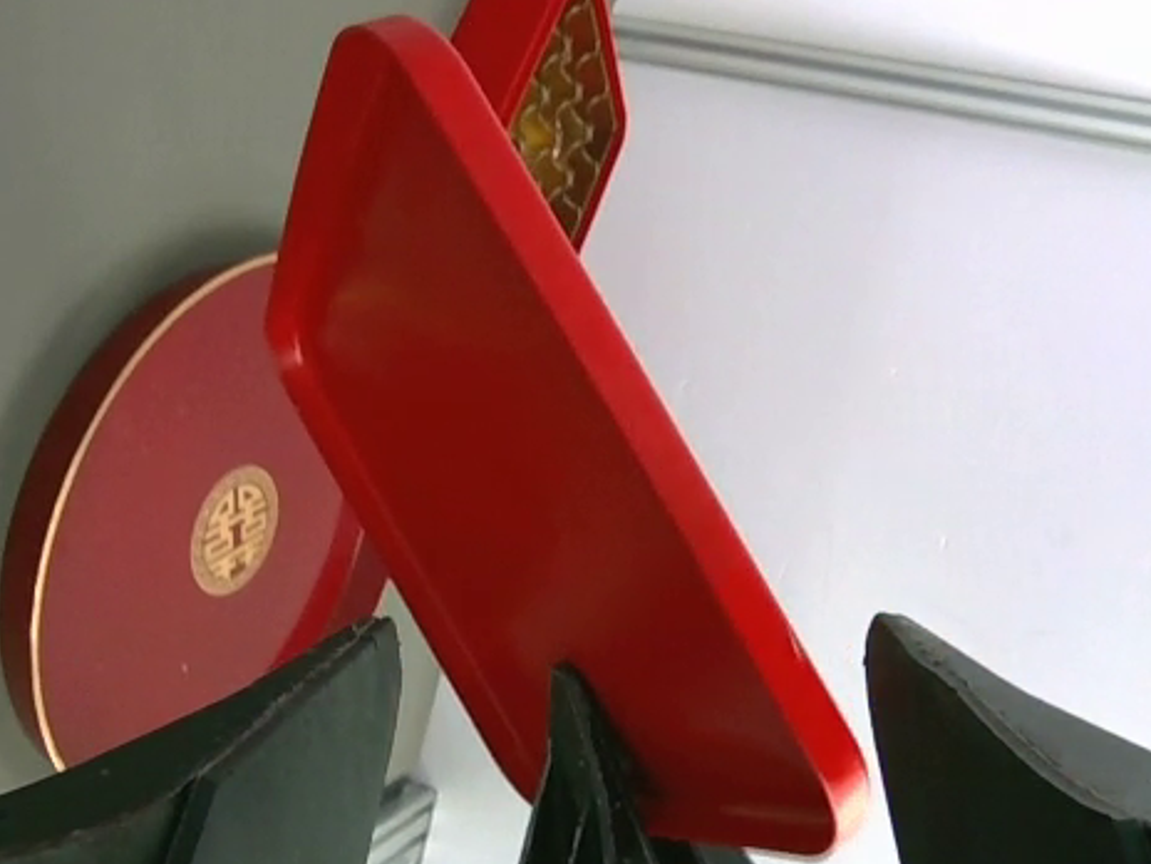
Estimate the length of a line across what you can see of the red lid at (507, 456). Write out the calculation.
True span ≈ 19.3 cm
Endpoints: (313, 116), (728, 843)
Span in pixels = √((728 − 313)² + (843 − 116)²) = 837 px
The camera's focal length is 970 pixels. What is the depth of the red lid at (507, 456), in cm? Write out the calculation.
Distance = focal length × true span ÷ span in pixels = 970 × 19.3 ÷ 837 = 22.4 cm
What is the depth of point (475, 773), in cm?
92.8
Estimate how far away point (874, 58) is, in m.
0.827
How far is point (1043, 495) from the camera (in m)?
0.811
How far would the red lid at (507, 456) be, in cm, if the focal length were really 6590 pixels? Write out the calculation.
Distance = focal length × true span ÷ span in pixels = 6590 × 19.3 ÷ 837 = 152.0 cm
